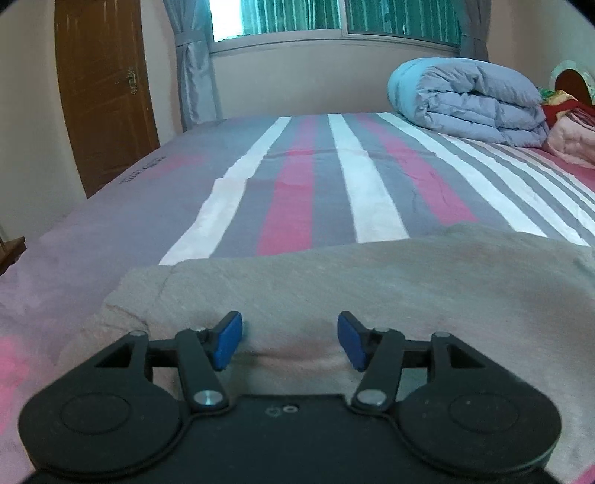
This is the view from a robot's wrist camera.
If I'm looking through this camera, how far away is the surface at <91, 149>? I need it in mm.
1465 mm.
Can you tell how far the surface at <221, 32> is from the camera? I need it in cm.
123.3 cm.
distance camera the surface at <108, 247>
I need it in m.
0.305 m.
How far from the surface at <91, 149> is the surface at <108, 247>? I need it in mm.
1791 mm.
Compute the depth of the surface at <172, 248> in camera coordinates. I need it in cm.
29.1 cm.
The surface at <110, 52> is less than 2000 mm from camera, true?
Yes.
